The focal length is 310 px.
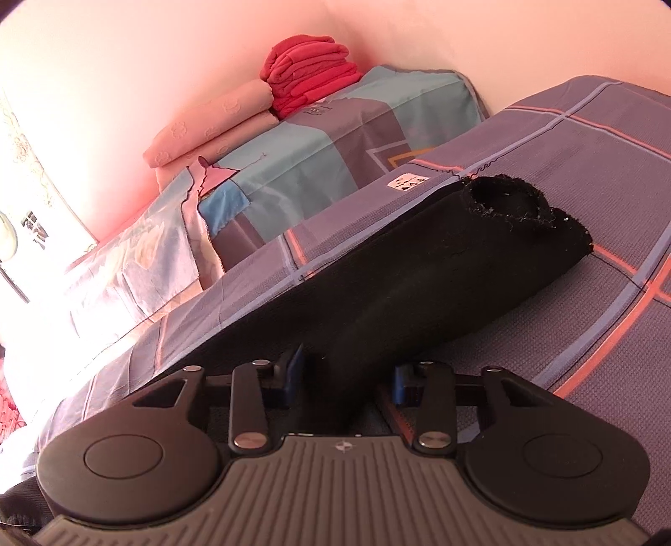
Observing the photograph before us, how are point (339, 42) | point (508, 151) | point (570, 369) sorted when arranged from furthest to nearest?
point (339, 42) → point (508, 151) → point (570, 369)

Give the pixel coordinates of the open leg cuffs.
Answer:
(508, 201)

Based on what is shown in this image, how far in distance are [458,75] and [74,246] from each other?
5.734 ft

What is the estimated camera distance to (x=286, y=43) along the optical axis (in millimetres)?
916

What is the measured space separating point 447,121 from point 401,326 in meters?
0.752

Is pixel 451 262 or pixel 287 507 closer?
pixel 287 507

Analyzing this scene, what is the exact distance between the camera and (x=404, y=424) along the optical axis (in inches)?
4.69

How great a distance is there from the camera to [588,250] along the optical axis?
0.121 meters

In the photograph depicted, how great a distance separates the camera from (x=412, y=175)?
28.1cm

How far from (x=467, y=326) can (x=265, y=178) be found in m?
0.621

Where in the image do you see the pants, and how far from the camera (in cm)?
(419, 286), 13.2 cm

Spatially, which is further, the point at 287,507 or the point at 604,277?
the point at 604,277

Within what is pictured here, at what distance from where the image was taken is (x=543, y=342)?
0.413 feet

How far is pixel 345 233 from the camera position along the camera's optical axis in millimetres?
248

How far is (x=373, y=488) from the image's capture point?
0.045 meters

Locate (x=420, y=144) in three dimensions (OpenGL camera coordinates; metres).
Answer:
(0.195, 0.323, -0.717)

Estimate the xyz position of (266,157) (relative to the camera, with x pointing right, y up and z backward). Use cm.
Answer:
(-17.5, 27.4, -68.8)

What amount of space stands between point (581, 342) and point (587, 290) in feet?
0.105

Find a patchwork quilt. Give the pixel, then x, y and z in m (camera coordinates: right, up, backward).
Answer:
(315, 147), at (-0.059, 0.283, -0.660)

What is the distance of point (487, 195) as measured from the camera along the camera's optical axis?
0.152 metres
